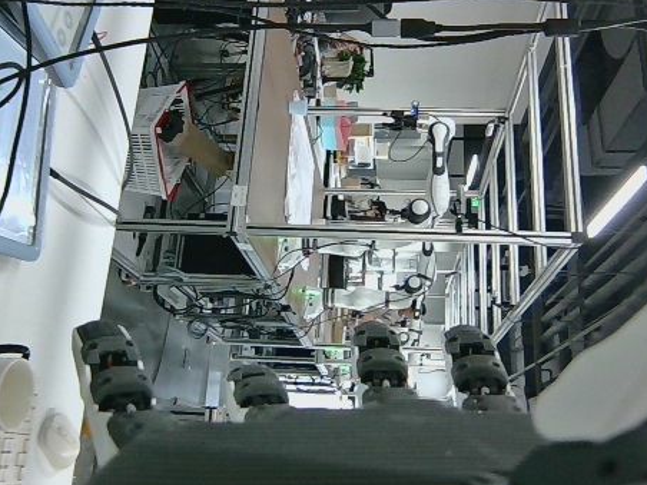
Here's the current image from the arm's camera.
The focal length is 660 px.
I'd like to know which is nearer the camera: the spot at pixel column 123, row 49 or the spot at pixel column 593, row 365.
The spot at pixel column 593, row 365 is closest.
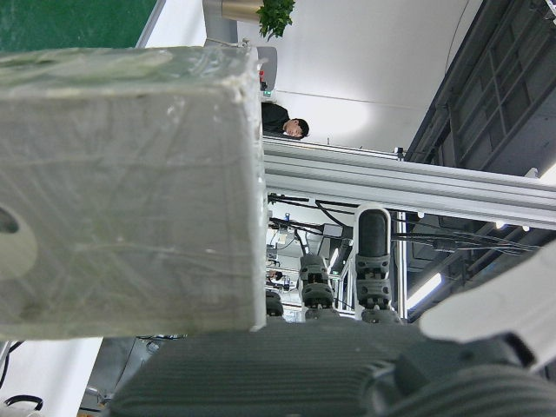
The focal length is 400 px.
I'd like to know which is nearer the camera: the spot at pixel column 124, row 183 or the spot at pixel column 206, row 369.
The spot at pixel column 206, row 369 is closest.
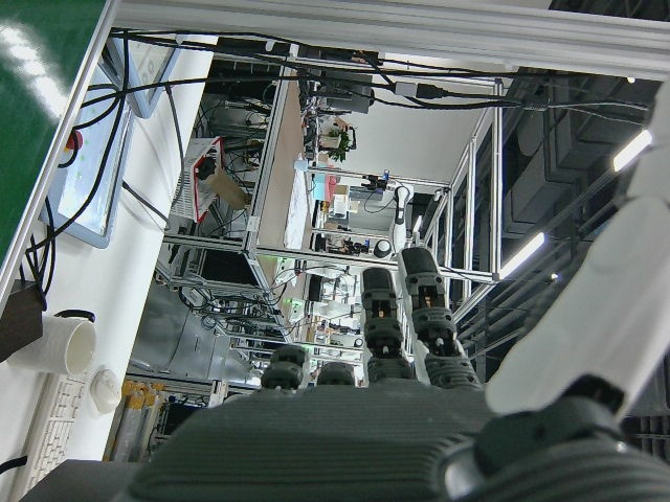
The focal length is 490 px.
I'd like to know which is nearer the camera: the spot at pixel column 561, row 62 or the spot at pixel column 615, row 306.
The spot at pixel column 615, row 306 is closest.
